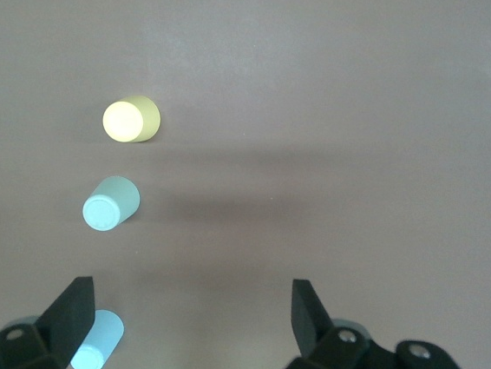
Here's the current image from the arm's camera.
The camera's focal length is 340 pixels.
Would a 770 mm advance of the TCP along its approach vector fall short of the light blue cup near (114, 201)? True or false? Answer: False.
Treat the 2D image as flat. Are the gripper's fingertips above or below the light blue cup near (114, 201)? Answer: Below.
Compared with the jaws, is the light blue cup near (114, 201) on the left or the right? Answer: Left.
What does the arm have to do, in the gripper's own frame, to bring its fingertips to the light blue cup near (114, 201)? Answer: 141 mm to the left; 33 mm down; 330 mm forward.
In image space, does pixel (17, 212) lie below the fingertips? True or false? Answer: False.
